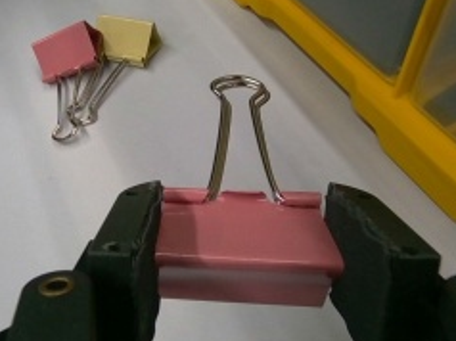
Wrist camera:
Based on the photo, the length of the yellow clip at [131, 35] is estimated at 0.04 m.
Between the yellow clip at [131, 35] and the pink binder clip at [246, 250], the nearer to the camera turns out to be the pink binder clip.
